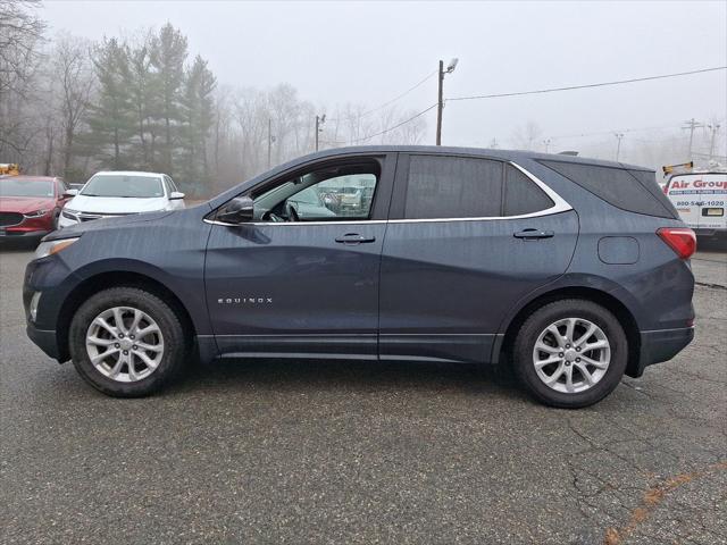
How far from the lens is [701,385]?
3.91 metres

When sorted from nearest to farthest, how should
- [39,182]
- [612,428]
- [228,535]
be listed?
[228,535] → [612,428] → [39,182]

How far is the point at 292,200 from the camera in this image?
12.3 ft

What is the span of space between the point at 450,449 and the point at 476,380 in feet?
3.70

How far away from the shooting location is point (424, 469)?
2.60m

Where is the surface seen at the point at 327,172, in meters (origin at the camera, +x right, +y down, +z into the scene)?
(-0.25, -0.70, 3.56)

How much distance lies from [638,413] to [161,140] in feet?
180

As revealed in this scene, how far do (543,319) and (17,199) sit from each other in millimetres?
10971

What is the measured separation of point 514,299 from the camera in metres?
3.29

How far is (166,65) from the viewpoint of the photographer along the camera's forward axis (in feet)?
174

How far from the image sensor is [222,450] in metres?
2.75

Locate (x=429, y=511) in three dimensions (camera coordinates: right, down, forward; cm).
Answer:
(30, 106, 226)

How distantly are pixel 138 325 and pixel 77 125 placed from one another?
58.3 m

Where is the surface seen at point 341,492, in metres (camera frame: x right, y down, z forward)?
(-0.10, 1.04, 2.40)

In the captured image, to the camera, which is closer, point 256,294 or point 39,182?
point 256,294

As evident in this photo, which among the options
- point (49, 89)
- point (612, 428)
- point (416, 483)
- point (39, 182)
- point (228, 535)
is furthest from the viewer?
point (49, 89)

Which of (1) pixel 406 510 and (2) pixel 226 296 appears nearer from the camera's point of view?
(1) pixel 406 510

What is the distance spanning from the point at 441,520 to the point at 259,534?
0.77 m

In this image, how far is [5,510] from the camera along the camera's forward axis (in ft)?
7.18

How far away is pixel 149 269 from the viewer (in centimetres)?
327

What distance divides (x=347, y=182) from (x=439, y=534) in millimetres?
2337

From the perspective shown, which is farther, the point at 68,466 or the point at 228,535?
the point at 68,466

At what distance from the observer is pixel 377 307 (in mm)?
3312
